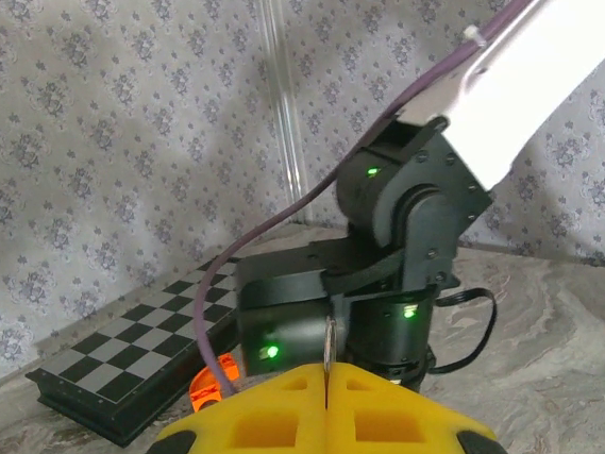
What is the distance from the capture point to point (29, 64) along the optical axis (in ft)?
2.004

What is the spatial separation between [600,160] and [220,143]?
0.698 meters

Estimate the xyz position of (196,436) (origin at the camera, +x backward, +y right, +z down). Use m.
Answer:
(-0.064, -0.016, 0.032)

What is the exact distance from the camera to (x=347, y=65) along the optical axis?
2.873 ft

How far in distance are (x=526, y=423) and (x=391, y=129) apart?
0.331 m

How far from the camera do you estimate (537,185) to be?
28.41 inches

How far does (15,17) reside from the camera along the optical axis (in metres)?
0.595

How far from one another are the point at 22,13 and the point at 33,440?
0.564 meters

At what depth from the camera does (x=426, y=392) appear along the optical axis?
0.449m

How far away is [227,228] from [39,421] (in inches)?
19.75

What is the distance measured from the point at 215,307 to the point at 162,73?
446mm

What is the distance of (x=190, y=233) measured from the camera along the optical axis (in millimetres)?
852

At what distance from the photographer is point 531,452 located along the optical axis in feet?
1.190

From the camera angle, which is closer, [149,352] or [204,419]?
[204,419]

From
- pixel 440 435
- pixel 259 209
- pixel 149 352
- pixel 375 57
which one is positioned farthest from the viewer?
pixel 259 209

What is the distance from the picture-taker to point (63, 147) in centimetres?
65.4

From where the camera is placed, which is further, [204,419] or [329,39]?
[329,39]

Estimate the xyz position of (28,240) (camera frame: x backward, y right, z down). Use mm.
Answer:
(-630, -407, 21)

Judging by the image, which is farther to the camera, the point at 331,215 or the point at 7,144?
the point at 331,215

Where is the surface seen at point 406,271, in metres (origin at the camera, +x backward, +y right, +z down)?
(-0.220, 0.055, 0.024)

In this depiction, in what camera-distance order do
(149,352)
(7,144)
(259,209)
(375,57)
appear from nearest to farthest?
(149,352) < (7,144) < (375,57) < (259,209)

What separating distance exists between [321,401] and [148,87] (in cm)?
78.5

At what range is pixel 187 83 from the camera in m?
0.813
